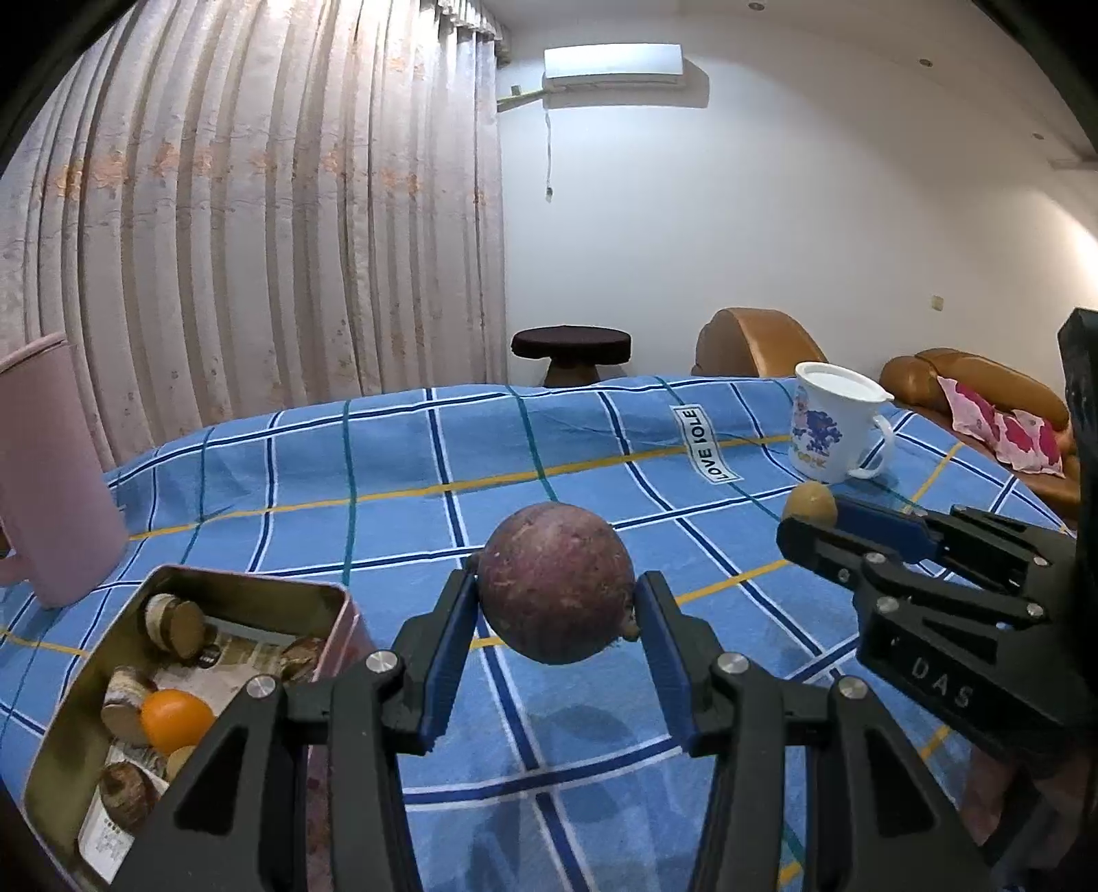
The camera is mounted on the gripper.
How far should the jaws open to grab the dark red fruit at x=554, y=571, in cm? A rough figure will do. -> Around 4 cm
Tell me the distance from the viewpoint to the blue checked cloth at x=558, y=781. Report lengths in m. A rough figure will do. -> Around 0.13 m
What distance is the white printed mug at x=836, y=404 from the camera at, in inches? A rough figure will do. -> Around 12 in
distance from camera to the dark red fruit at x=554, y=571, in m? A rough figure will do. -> Around 0.10 m
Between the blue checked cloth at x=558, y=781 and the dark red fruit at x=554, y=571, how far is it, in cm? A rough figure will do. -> Around 10 cm
